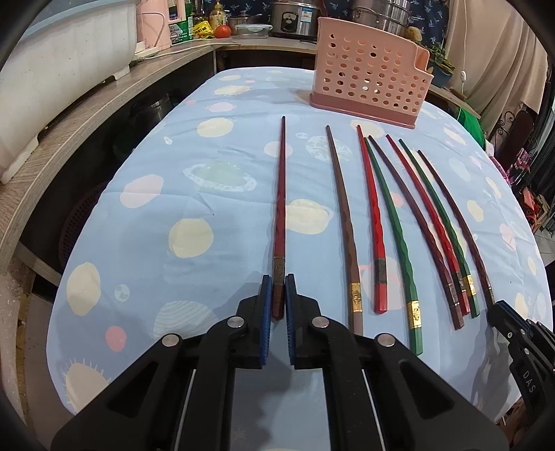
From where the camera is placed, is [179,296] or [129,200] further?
[129,200]

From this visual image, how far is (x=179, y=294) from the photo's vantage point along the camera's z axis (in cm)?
12.3

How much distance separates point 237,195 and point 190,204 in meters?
0.04

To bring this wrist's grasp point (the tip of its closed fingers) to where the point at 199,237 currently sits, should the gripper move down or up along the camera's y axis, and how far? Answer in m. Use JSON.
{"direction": "up", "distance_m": 0.026}

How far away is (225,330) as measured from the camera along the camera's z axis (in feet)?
0.22

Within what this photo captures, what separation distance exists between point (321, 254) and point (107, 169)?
2.016 feet

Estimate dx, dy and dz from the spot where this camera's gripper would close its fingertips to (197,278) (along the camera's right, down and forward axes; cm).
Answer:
(-5.3, 0.1, 0.0)

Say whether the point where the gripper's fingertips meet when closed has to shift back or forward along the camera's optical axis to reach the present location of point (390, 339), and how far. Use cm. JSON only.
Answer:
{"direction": "back", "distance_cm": 7.1}

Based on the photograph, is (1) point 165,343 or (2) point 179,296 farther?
(2) point 179,296

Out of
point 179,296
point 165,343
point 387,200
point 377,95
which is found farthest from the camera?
point 377,95

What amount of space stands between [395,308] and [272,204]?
0.402 ft

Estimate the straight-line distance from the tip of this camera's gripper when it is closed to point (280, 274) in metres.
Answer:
0.005

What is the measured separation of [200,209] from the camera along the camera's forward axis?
0.16 metres

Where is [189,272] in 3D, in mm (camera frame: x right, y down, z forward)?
(-60, 32, 132)

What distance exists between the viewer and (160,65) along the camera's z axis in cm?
26.2

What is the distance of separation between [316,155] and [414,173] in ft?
0.38

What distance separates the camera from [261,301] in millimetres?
91

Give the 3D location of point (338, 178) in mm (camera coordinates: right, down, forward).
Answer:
(55, -43, 189)

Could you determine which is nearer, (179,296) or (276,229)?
(179,296)

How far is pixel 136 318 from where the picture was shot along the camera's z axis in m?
0.11

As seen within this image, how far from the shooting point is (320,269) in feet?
0.46

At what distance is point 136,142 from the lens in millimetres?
460

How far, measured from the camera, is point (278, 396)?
9.2cm

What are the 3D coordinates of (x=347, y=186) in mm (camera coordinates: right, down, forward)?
(63, -35, 186)

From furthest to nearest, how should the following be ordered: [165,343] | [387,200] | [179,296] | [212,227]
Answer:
[387,200]
[212,227]
[179,296]
[165,343]

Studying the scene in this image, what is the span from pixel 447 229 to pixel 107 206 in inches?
13.31

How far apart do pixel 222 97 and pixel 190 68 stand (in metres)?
0.38
